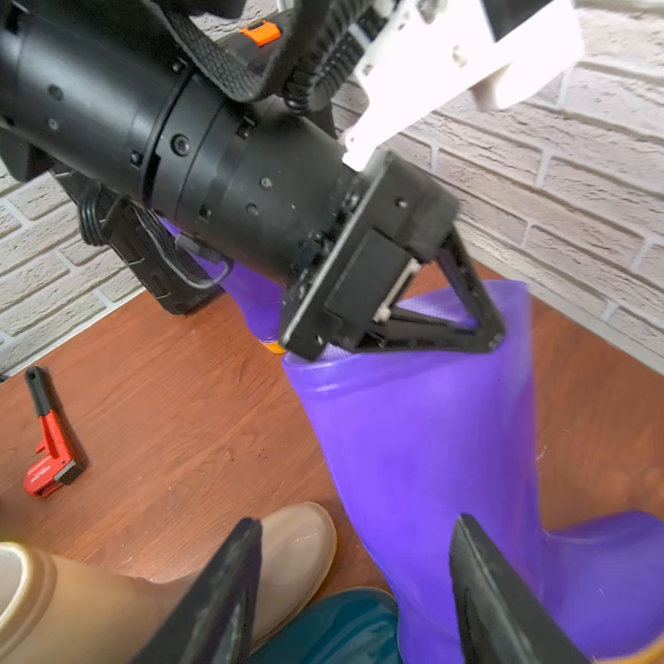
Input: whats the distance gripper tips -> the beige boot
Measure in millimeters.
Output: ~162 mm
